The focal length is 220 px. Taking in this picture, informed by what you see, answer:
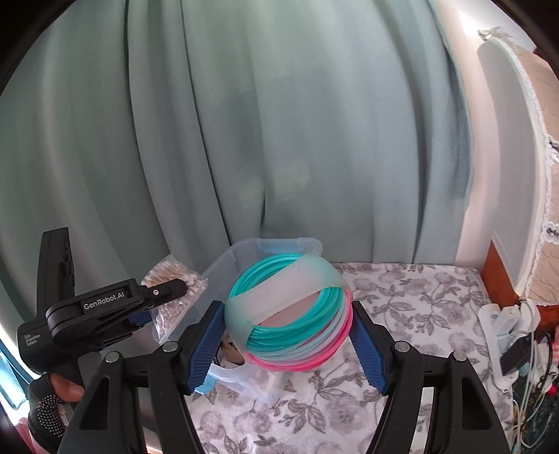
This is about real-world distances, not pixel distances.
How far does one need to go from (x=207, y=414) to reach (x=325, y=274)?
1.211 feet

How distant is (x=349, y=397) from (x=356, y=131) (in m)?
0.471

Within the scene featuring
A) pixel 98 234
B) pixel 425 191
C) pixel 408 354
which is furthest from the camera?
pixel 425 191

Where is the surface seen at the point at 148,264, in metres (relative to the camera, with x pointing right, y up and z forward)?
(-0.296, -0.040, 0.405)

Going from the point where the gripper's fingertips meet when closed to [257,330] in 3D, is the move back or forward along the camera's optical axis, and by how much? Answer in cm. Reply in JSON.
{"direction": "back", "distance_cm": 3.7}

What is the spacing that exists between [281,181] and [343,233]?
19.1 cm

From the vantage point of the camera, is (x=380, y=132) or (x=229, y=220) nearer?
(x=380, y=132)

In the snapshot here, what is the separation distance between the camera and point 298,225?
1.693ft

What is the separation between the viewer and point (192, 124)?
383 millimetres

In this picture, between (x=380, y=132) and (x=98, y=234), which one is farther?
(x=380, y=132)

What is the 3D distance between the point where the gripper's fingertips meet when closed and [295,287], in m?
0.032

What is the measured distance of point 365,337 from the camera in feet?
0.269

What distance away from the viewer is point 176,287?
190mm

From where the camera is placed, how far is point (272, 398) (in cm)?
28.2

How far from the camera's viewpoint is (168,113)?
346 mm

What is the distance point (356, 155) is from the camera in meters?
0.382

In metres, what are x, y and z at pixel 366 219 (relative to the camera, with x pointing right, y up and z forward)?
(0.189, 0.060, 0.462)

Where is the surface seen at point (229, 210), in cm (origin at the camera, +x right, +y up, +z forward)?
(-13.1, 8.7, 51.0)

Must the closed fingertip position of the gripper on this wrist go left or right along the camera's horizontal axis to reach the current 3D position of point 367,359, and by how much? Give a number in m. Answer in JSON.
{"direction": "right", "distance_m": 0.035}

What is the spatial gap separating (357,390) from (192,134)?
58.3cm

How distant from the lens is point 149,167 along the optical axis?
34.3cm

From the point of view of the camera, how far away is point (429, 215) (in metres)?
0.388

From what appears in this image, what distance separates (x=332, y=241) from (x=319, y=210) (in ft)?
0.312

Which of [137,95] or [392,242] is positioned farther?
[392,242]

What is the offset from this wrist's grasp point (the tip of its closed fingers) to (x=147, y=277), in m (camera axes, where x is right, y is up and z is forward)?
(-0.162, -0.001, 0.087)

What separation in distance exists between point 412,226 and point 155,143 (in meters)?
0.570

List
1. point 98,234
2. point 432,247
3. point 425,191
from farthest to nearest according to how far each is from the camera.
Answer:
1. point 432,247
2. point 425,191
3. point 98,234
